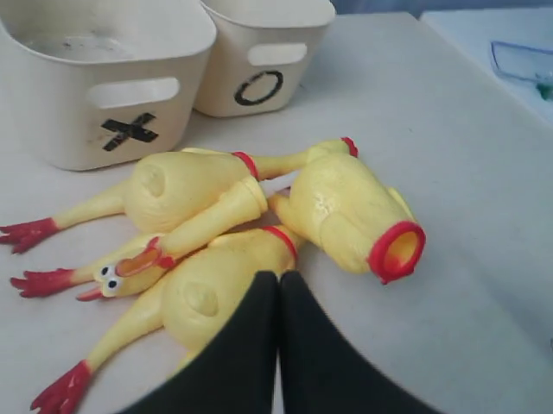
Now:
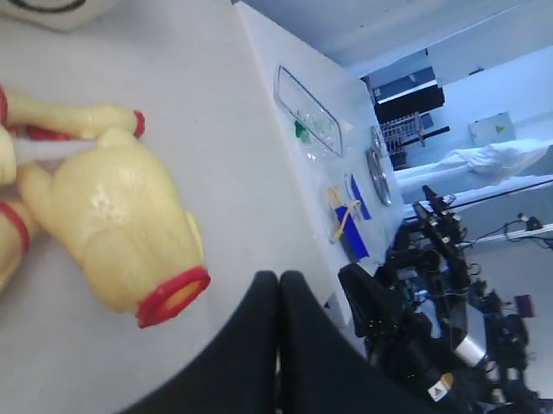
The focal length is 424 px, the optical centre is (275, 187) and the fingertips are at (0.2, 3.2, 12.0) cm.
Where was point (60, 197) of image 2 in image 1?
[296, 207]
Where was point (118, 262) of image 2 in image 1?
[342, 235]
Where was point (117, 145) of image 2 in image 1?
[316, 157]
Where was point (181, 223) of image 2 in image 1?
[380, 193]
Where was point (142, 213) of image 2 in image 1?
[346, 195]
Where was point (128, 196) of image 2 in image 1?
[333, 187]
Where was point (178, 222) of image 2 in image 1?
[376, 192]
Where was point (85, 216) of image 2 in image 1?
[312, 212]
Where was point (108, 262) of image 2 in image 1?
[336, 238]
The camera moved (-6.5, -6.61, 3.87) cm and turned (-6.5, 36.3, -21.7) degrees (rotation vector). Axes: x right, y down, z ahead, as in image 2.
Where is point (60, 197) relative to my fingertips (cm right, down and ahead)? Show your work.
Match in image 1: (296, 207)
Lens distortion: small
Corrected for the turn = (296, 207) rotated by (6.5, -36.3, 21.7) degrees = (1, 106)
Disparity in y = 106 - 197 = -91 px
Pixels from centre = 106 - 187 = -81 px
Depth = (focal length × move down - pixels from centre × move ahead) / disparity = (424 × (-6.61) - (-81) × 3.87) / (-91) = (-2802.64 - (-313.47)) / (-91) = -2489.17 / (-91) = 27.4 cm
Right of the camera ≈ -13.7 cm
Down from the camera ≈ 0.6 cm
Offset = (right, down, depth) - fingertips = (-13.7, 0.6, 27.4) - (0.2, 3.2, 12.0) = (-13.9, -2.6, 15.4) cm
Between the fingers? no
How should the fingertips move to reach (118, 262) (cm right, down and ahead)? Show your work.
Match in image 1: (342, 235)
Lens distortion: small
Corrected for the turn = (342, 235) rotated by (6.5, -36.3, 21.7) degrees = (47, 157)
Disparity in y = 157 - 262 = -105 px
Pixels from centre = 157 - 187 = -30 px
Depth = (focal length × move down - pixels from centre × move ahead) / disparity = (424 × (-6.61) - (-30) × 3.87) / (-105) = (-2802.64 - (-116.1)) / (-105) = -2686.54 / (-105) = 25.6 cm
Right of the camera = (x - centre x) × depth / focal length = (118 - 275) × 25.6 / 424 = -9.5 cm
Down from the camera = (y - centre y) × depth / focal length = (262 - 187) × 25.6 / 424 = 4.5 cm
Offset = (right, down, depth) - fingertips = (-9.5, 4.5, 25.6) - (0.2, 3.2, 12.0) = (-9.7, 1.3, 13.6) cm
Between the fingers? no
